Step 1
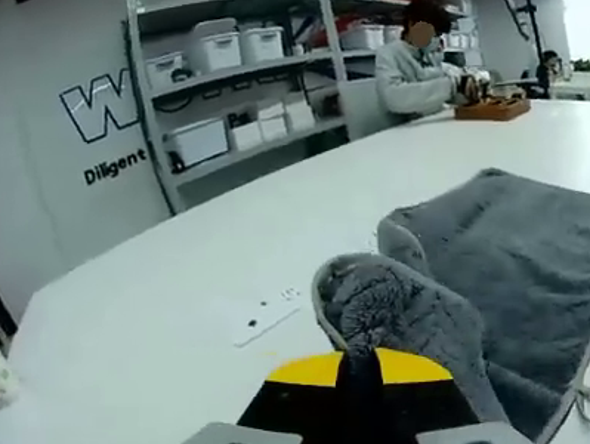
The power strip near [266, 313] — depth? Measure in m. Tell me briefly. 0.348 m or so.
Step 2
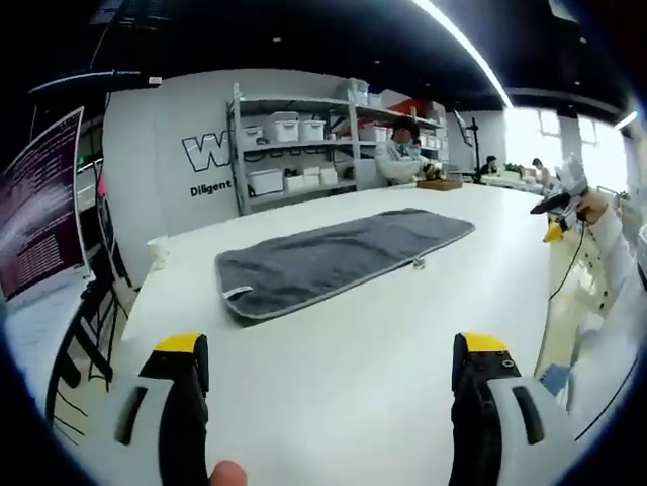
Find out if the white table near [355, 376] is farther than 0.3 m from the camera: no
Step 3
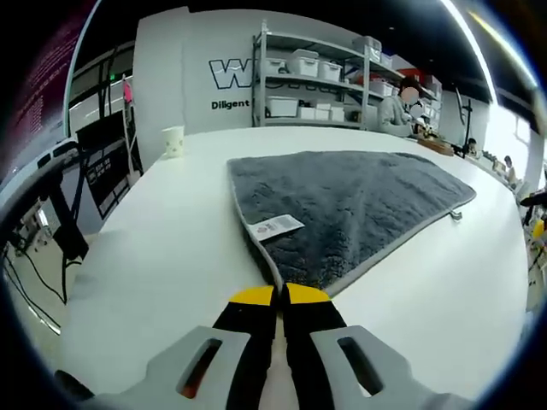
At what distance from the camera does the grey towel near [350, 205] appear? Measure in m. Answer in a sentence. It's 0.221 m away.
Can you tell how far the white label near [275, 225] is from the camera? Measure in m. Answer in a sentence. It's 0.187 m away.
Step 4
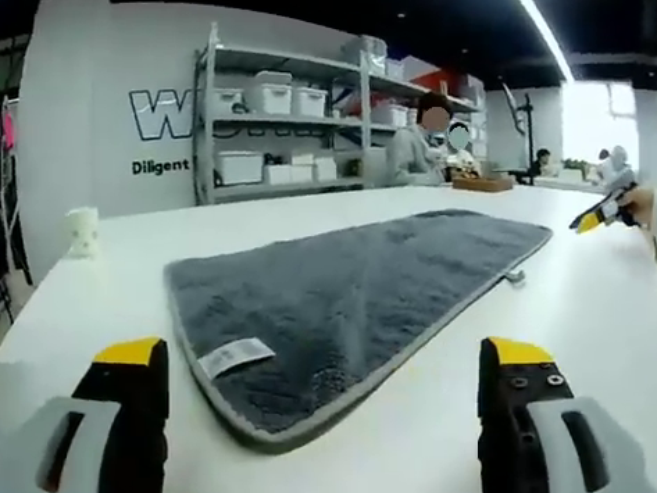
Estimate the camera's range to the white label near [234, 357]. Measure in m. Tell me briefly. Somewhere near 0.195 m.
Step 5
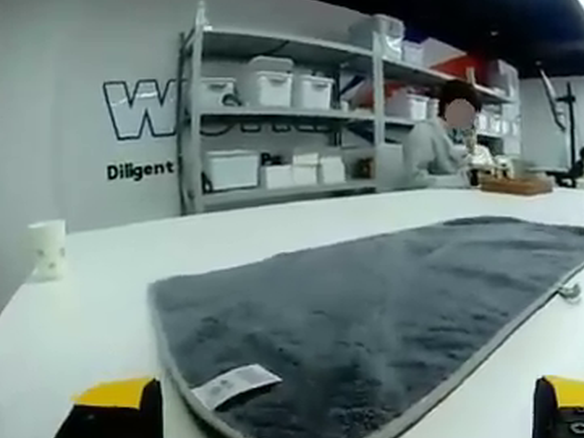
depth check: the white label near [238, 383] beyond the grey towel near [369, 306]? no
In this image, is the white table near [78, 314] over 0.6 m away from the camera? no
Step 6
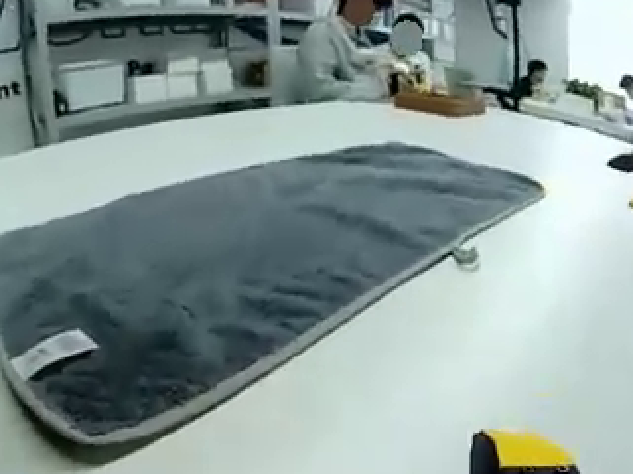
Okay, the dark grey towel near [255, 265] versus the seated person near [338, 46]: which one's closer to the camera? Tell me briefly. Closer: the dark grey towel
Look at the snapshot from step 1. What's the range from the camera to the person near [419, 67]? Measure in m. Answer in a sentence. Its depth is about 1.280 m.
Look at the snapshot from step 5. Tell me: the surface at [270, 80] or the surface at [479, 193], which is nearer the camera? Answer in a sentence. That would be the surface at [479, 193].
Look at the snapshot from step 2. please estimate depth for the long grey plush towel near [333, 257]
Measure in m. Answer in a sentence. Its depth is about 0.451 m.
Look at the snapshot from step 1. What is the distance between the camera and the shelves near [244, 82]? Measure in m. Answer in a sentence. It's roughly 2.555 m from the lens.
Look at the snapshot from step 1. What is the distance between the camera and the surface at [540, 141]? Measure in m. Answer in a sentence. I'd estimate 0.634 m.
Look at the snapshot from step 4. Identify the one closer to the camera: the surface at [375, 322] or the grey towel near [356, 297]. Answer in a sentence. The surface at [375, 322] is closer to the camera.
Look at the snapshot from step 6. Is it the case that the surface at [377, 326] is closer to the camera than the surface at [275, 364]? no
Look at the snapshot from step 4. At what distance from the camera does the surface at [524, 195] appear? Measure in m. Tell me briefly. About 1.199 m from the camera.
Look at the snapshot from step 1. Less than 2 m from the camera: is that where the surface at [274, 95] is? no
